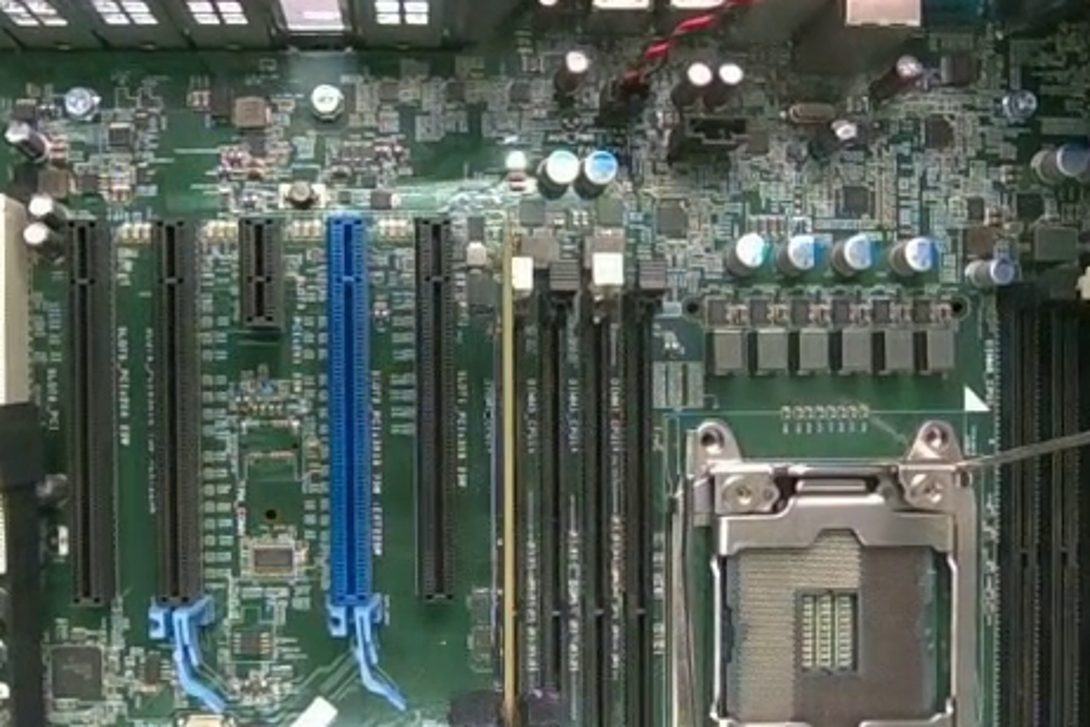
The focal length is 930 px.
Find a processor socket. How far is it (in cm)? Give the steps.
Location: (836, 664)
Endpoints: (699, 627), (977, 627)
Size in the image = 977 − 699 = 278 px
Real size ≈ 7.0 cm
Distance from the camera = focal length × real size / size in the image = 930 × 7.0 / 278 = 23.4 cm
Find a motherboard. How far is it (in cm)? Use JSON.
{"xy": [449, 376], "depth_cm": 22.3}
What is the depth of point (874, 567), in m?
0.226
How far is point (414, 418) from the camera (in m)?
0.225
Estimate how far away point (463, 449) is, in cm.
22.5
